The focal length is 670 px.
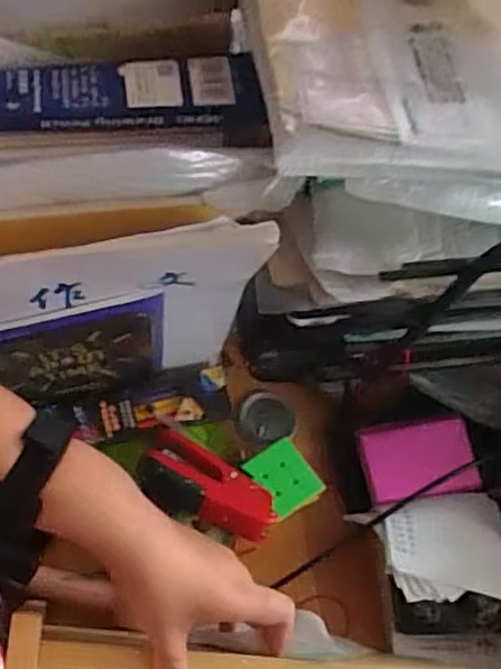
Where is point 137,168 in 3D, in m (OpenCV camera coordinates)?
(-0.069, -0.097, 0.416)

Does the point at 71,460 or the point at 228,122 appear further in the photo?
the point at 228,122

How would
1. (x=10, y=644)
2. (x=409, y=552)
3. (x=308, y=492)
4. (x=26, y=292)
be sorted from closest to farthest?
(x=10, y=644), (x=26, y=292), (x=409, y=552), (x=308, y=492)

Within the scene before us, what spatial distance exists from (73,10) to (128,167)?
11.9 cm

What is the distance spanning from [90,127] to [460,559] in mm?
412

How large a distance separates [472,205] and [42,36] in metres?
0.289

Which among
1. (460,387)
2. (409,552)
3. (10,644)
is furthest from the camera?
(460,387)

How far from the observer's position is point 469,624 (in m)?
0.542

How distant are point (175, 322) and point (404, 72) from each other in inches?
9.29

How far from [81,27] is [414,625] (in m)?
0.508

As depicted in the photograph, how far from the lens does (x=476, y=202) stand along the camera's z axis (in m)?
0.423

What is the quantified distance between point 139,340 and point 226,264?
0.392 ft

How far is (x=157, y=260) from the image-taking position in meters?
0.410

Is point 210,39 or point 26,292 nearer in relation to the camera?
point 26,292

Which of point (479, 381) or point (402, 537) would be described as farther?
point (479, 381)

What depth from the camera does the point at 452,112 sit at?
0.392 meters

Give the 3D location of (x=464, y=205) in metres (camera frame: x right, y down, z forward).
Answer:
(0.120, -0.070, 0.425)

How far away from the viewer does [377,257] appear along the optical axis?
18.14 inches

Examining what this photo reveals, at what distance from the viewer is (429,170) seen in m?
0.396

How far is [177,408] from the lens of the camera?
0.594 metres

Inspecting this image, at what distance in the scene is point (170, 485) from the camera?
529 millimetres

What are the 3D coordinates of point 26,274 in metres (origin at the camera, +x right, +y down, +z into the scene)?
(-0.129, -0.034, 0.381)

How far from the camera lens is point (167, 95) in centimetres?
44.9
